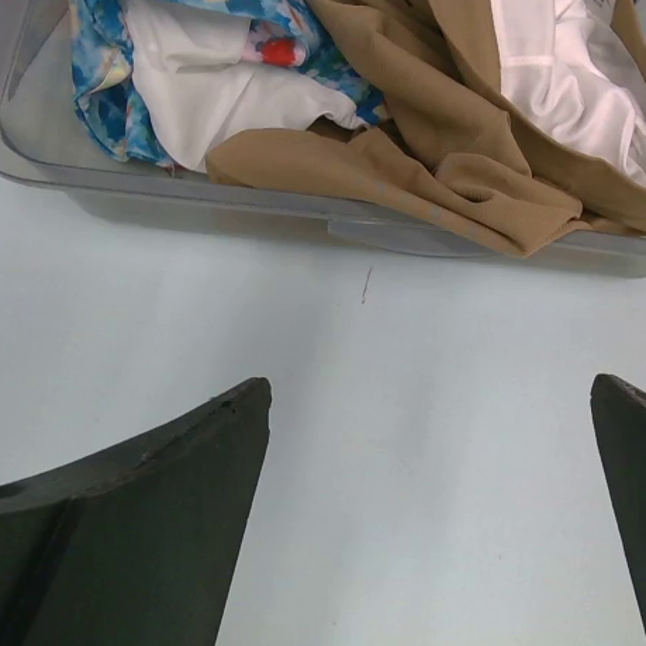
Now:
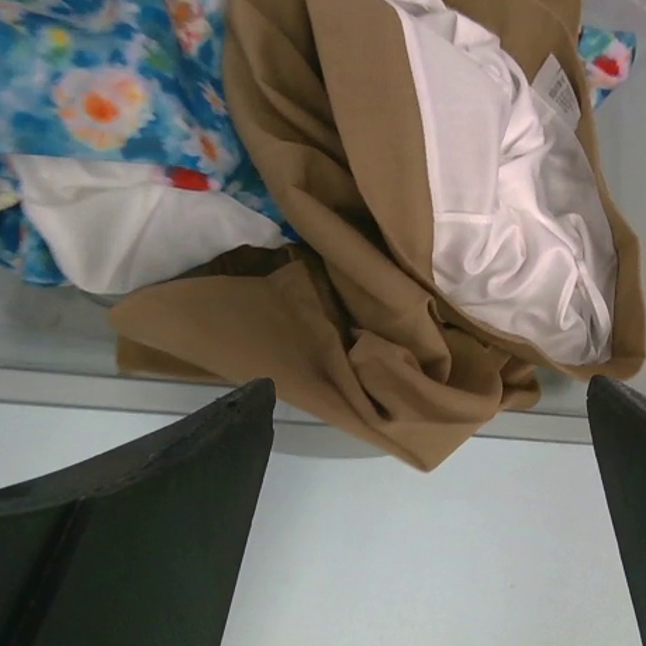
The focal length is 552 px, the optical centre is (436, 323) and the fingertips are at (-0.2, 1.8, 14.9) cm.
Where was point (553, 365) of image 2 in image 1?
[626, 182]
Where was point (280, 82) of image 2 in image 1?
out of view
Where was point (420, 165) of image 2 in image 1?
[485, 11]
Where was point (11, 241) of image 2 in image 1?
[114, 129]
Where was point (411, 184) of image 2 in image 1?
[479, 27]
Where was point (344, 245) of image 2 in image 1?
[424, 77]
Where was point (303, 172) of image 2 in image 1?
[381, 25]
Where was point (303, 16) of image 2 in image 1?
out of view
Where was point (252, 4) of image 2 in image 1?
out of view
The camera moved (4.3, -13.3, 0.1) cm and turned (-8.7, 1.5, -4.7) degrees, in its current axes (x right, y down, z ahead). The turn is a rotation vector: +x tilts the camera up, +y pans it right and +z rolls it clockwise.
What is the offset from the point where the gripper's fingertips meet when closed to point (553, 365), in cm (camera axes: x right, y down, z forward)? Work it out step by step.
Match in image 1: (626, 182)
Lens distortion: small
Without the rotation = (626, 182) rotated by (8.7, -1.5, 4.7) degrees = (634, 107)
Shift in y = 107 - 365 = -258 px
Pixels from centre = 107 - 323 = -216 px
Depth = (focal length * move down - pixels from centre * move ahead) / shift = (552 * (-13.3) - (-216) * 0.1) / (-258) = (-7341.6 - (-21.6)) / (-258) = -7320 / (-258) = 28.4 cm
Right of the camera = (x - centre x) * depth / focal length = (553 - 436) * 28.4 / 552 = 6.0 cm
Down from the camera = (y - centre y) * depth / focal length = (365 - 323) * 28.4 / 552 = 2.2 cm
Offset = (right, down, depth) - fingertips = (6.0, 2.2, 28.4) - (-0.2, 1.8, 14.9) = (6.2, 0.4, 13.5) cm
Between the fingers? no
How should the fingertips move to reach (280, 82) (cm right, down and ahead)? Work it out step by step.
Match in image 1: out of view, so can't triangulate
Estimated depth ~ 28.7 cm
Right of the camera ~ -8.2 cm
Down from the camera ~ -12.7 cm
Offset = (right, down, depth) - fingertips = (-8.2, -12.7, 28.7) - (-0.2, 1.8, 14.9) = (-8.0, -14.5, 13.8) cm
Between the fingers? no
